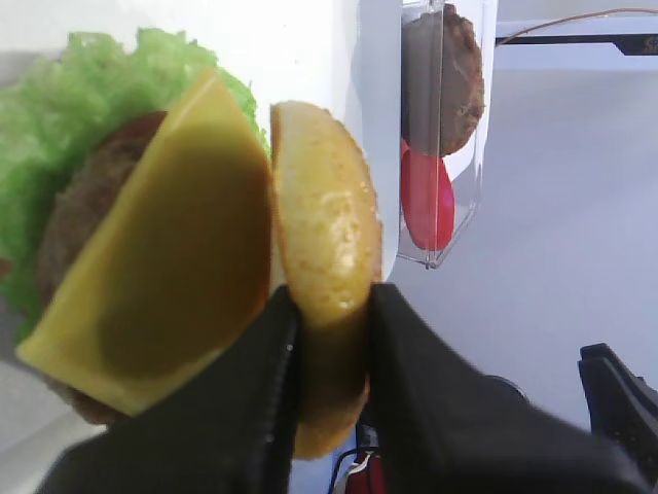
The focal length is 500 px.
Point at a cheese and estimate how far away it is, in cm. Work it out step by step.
Location: (162, 288)
Opposite edges: (95, 397), (258, 142)
Apparent size = √((258 − 95)² + (397 − 142)²) = 303 px
Physical size ≈ 8.6 cm
Distance = focal length × physical size / apparent size = 500 × 8.6 / 303 = 14.2 cm
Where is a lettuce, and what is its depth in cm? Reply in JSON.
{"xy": [65, 105], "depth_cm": 13.1}
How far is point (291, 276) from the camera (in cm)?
10.5
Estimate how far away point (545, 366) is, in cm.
162.4
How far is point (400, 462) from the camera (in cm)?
7.9
